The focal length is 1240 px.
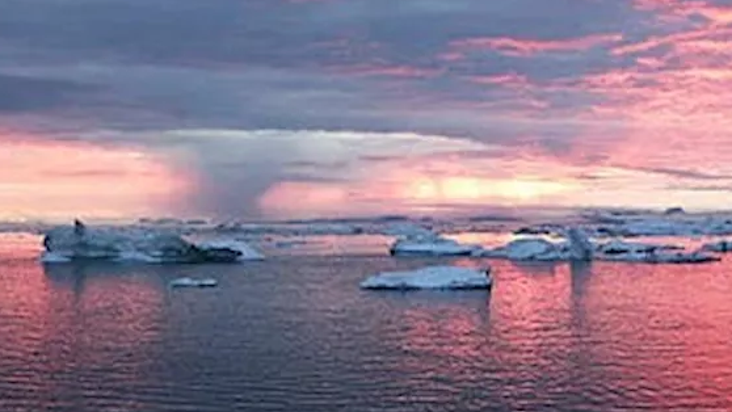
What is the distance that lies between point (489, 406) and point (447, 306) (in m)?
40.1

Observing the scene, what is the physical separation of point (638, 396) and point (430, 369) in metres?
10.1

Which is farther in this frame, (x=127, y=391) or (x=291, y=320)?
(x=291, y=320)

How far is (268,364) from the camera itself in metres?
49.8

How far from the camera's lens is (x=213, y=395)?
4170cm

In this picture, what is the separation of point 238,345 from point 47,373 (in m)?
10.1

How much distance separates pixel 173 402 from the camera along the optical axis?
40.8 m

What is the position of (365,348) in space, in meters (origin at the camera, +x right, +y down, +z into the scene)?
(0.06, 6.17, 54.91)

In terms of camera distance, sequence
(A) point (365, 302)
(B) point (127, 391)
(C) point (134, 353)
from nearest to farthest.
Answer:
(B) point (127, 391), (C) point (134, 353), (A) point (365, 302)

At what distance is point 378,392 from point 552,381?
6.77 m

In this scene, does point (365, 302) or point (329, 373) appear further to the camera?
point (365, 302)

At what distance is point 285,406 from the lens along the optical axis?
3919 cm

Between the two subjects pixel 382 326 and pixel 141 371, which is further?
pixel 382 326

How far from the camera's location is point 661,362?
48722 millimetres

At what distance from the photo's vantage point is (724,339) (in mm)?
56051

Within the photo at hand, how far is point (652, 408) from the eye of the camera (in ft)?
123

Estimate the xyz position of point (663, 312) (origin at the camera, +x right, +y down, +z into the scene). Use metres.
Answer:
(17.44, 6.37, 71.79)

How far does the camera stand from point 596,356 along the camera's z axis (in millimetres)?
51510

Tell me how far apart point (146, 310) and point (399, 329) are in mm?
20930

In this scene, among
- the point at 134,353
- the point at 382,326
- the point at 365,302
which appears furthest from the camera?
the point at 365,302

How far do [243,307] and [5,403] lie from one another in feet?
118

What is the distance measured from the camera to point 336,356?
52.1 meters

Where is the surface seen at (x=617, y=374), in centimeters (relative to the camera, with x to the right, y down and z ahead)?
(934, 631, 4576)
